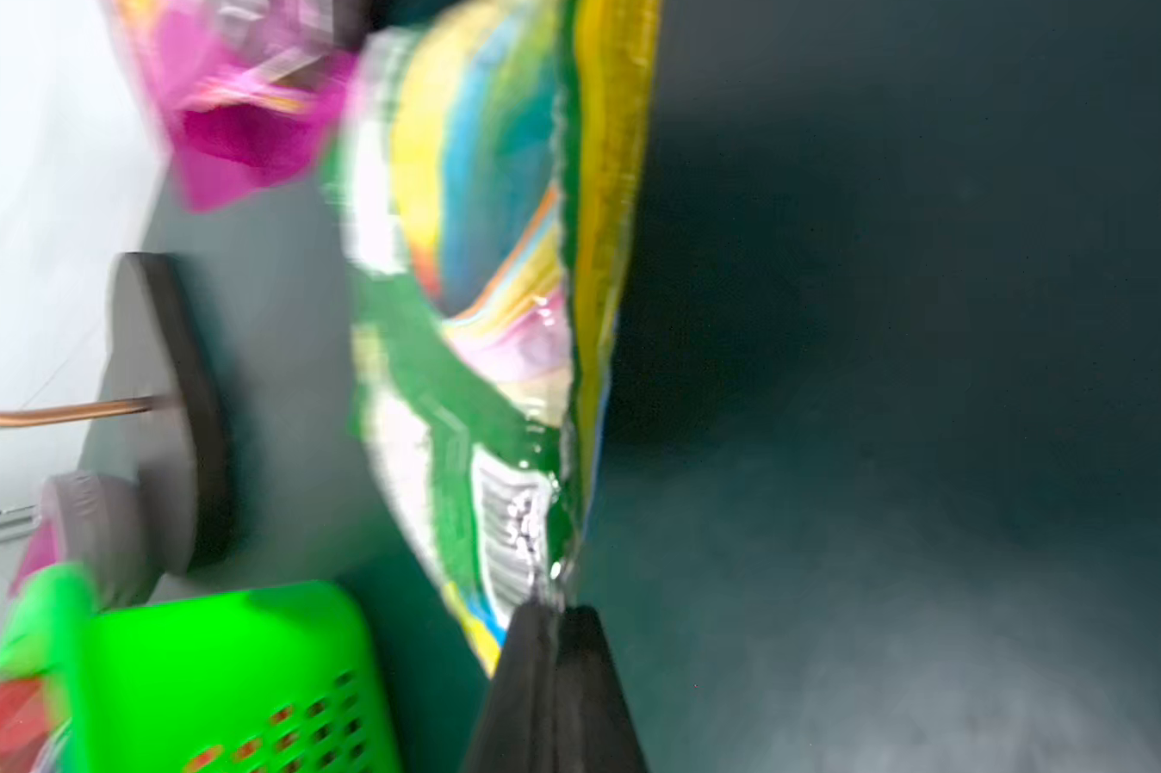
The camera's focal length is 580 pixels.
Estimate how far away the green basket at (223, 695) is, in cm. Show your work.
Physical span ≈ 9.7 cm
Opposite edges: (71, 733), (387, 709)
Span in the image = √((387 - 71)² + (733 - 709)²) = 317 px
Depth = focal length × physical span / span in the image = 580 × 9.7 / 317 = 17.7 cm
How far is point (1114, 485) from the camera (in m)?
0.09
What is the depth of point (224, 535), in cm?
33.5
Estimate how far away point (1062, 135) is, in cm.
9.0
